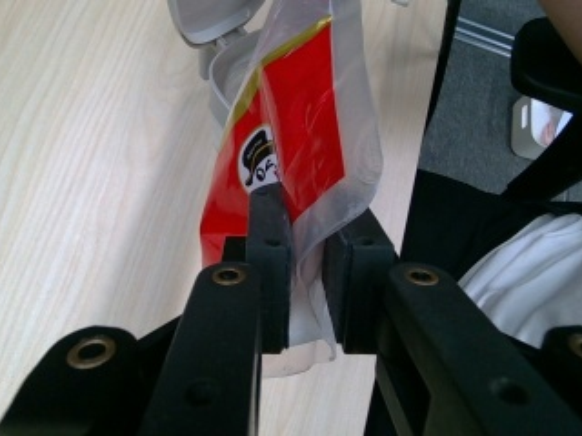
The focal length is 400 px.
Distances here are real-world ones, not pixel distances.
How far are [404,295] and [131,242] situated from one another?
303mm

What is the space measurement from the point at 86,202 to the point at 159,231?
68 millimetres

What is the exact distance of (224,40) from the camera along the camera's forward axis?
0.28 m

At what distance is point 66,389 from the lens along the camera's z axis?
0.172 ft

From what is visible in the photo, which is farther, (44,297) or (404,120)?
(404,120)

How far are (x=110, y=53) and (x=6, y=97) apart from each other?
10.1cm

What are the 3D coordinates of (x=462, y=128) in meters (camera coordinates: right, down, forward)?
(0.491, -0.258, 1.146)

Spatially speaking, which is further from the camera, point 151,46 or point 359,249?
point 151,46

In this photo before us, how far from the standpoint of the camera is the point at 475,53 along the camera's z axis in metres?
1.23

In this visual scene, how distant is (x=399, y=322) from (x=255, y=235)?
3.6 cm

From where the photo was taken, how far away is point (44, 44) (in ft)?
1.20

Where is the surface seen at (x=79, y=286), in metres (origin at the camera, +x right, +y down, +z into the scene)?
(-0.175, 0.056, 0.318)

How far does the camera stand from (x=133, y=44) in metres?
0.38

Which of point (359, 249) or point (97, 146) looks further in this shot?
point (97, 146)

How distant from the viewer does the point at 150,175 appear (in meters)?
0.35

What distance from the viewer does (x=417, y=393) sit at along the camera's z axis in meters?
0.07

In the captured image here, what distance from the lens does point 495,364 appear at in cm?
5.7
